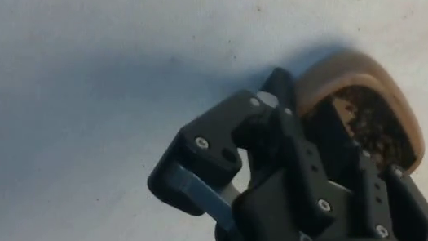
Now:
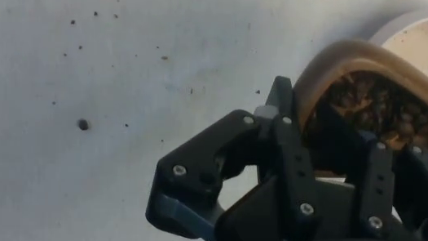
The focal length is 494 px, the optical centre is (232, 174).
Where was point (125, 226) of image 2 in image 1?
out of view
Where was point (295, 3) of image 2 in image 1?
out of view
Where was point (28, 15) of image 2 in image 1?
[198, 73]
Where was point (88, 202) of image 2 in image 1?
out of view
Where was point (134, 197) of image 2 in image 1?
out of view
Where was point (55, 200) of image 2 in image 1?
out of view
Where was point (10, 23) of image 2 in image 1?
[167, 75]
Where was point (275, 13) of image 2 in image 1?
out of view
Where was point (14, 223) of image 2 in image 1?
out of view
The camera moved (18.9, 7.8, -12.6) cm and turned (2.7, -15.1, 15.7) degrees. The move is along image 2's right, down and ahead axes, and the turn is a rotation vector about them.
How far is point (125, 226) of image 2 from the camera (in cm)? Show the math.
Same point in image 1: out of view, so can't triangulate
Depth: about 51.4 cm
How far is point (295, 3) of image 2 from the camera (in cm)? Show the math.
Same point in image 1: out of view, so can't triangulate
Depth: about 38.3 cm
